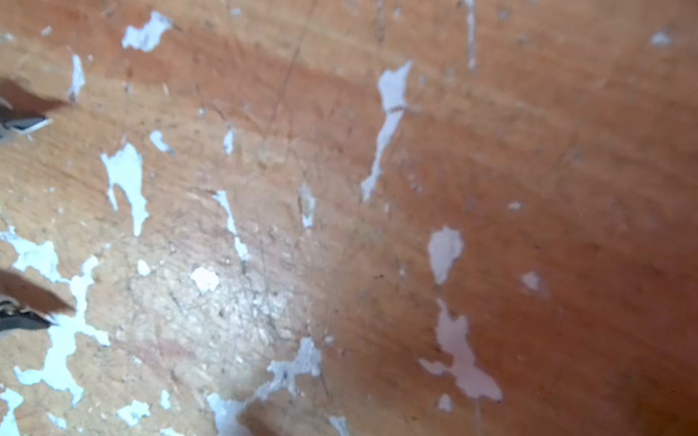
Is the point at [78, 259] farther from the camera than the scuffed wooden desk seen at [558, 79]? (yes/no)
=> Yes.
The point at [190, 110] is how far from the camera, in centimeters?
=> 9.0 centimeters.
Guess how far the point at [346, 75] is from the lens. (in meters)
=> 0.083 meters.
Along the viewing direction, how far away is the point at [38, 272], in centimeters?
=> 10.5 centimeters.
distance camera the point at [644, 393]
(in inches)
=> 3.2 inches.
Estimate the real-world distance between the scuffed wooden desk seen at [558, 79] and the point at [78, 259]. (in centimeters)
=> 10.8 centimeters.
